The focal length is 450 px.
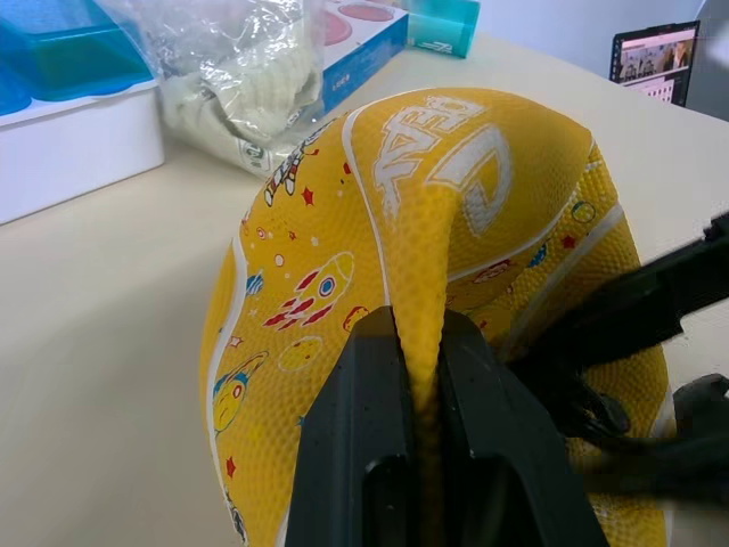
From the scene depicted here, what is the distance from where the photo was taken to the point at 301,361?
0.115m

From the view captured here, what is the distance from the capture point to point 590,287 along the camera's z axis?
6.05 inches

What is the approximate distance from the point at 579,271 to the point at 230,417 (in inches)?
4.75

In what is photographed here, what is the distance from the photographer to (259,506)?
94 mm

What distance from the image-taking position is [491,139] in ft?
0.320

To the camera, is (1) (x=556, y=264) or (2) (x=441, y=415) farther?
(1) (x=556, y=264)

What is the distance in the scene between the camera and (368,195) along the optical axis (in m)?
0.099

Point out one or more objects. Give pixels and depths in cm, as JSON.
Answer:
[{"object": "yellow ball", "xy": [343, 252], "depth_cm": 12.5}]

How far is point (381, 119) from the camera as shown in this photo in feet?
0.353

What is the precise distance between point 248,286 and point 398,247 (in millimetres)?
86

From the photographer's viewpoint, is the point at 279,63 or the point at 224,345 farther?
the point at 279,63

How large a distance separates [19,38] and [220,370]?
0.242 m

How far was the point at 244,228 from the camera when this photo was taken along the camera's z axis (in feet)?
0.517

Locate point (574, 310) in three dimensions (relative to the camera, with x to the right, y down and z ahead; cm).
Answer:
(7.4, 1.3, 15.3)

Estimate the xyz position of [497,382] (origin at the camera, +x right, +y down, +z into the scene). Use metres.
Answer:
(0.020, 0.016, 0.065)

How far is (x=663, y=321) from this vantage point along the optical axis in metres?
0.146

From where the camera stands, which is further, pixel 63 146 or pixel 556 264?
pixel 63 146

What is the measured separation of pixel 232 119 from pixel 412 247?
0.833ft
